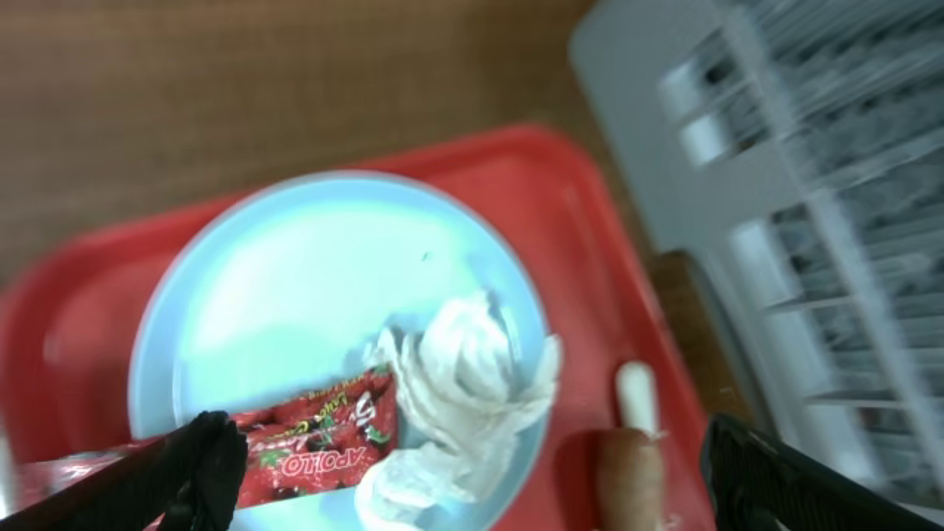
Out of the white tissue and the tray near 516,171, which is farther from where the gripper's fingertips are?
tray
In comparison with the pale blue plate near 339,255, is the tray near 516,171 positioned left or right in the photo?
right
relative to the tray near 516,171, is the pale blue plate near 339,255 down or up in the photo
down
